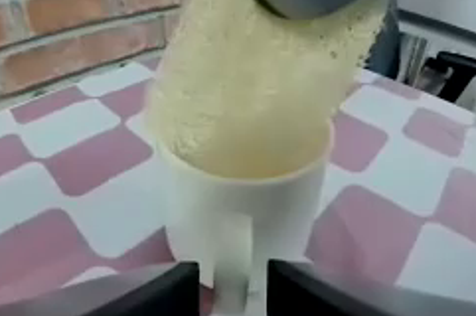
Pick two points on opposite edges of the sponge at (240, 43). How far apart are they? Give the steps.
Actual span ≈ 6.5 cm
Edge pixels: (182, 16), (347, 93)
Span in the image = √((347 − 182)² + (93 − 16)²) = 182 px
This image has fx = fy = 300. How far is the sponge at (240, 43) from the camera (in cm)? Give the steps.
Depth = focal length × actual span / span in the image = 300 × 6.5 / 182 = 10.7 cm
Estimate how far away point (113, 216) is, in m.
0.20
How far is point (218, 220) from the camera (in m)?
0.13
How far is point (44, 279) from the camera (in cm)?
15.5
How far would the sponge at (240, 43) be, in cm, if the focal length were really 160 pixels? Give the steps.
Depth = focal length × actual span / span in the image = 160 × 6.5 / 182 = 5.7 cm
